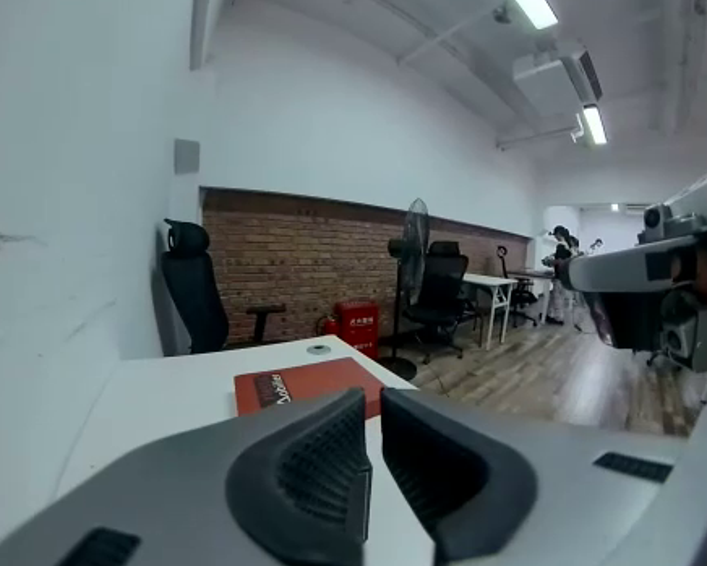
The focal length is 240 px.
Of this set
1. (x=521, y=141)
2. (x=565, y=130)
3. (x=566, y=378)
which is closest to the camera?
(x=566, y=378)

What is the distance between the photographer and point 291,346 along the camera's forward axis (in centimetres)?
68.1

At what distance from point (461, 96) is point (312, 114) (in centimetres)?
225.0

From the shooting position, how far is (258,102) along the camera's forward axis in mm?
1479

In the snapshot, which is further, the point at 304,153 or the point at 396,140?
the point at 396,140

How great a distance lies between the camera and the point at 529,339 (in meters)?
2.62

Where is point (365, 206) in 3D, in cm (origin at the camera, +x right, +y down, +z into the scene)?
(10.9, -71.5, 221.8)

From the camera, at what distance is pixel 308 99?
1.66 m

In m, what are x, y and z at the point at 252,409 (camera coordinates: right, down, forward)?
(-0.156, 0.193, 0.342)

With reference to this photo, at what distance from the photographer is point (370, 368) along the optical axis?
1.841ft

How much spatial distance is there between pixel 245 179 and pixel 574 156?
5.74 m

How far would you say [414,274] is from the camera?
2.01m

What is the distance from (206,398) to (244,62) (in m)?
2.13

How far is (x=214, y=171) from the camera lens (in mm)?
1432

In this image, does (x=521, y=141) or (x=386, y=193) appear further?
(x=521, y=141)

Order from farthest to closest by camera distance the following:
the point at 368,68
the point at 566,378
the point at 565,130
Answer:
1. the point at 565,130
2. the point at 368,68
3. the point at 566,378

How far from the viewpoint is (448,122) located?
2.52 meters

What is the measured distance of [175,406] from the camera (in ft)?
1.20

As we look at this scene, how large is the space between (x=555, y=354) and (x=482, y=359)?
3.017 ft

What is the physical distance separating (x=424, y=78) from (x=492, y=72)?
88.2 centimetres

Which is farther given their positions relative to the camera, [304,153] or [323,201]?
[323,201]

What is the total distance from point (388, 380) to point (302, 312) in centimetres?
161.1

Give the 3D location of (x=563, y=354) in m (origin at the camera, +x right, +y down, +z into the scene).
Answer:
(2.311, 0.829, 2.130)
